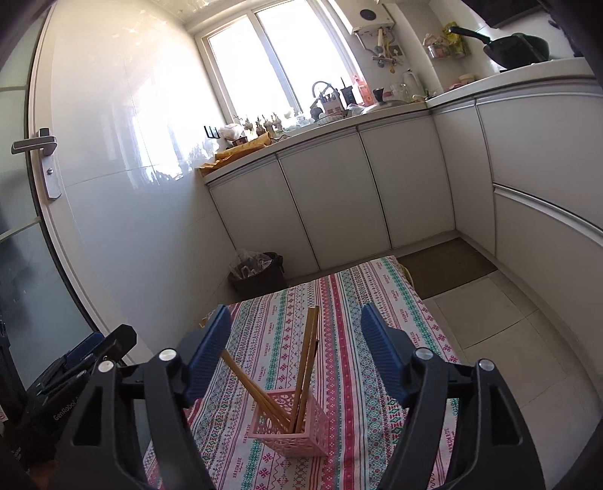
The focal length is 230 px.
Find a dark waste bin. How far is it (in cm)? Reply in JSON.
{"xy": [268, 281], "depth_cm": 100.9}
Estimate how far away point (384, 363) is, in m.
0.087
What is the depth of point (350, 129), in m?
0.940
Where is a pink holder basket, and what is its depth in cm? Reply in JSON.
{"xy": [311, 443], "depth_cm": 20.4}
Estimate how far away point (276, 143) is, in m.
0.992
